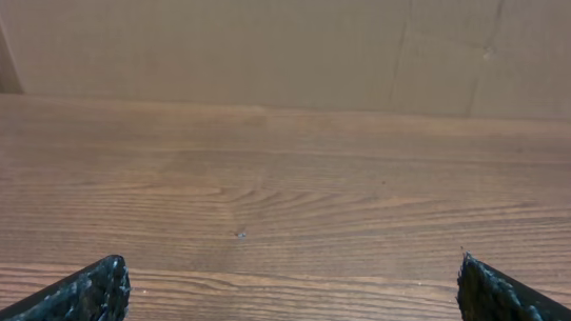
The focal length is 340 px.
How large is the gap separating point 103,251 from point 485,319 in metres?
0.33

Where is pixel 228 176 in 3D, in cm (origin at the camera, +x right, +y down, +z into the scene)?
(-7.1, 1.9, 42.9)

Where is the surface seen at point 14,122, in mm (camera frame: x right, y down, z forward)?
(-419, -59, 540)

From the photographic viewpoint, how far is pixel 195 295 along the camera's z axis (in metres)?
0.28

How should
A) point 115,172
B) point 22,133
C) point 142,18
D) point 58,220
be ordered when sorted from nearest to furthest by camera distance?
point 58,220 → point 115,172 → point 22,133 → point 142,18

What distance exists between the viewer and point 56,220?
35.6 centimetres

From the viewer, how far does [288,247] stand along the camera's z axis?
0.33 meters

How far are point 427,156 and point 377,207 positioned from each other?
0.499 ft

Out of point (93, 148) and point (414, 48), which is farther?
point (414, 48)

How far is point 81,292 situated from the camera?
77 millimetres

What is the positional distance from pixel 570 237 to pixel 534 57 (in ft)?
1.15

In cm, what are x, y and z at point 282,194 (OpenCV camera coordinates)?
(-0.2, 3.9, 39.9)

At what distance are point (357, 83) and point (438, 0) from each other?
0.585 ft

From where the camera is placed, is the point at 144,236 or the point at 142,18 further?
the point at 142,18

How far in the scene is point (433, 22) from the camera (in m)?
0.54

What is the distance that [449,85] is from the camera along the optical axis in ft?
1.92

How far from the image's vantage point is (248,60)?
58.3cm

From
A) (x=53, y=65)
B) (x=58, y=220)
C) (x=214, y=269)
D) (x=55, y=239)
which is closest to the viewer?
(x=214, y=269)

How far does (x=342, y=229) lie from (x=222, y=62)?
37.5 centimetres

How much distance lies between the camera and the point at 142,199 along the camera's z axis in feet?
1.27

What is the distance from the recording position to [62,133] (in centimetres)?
51.4

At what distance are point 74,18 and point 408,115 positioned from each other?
1.927 ft

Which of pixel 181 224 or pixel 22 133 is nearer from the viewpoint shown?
pixel 181 224
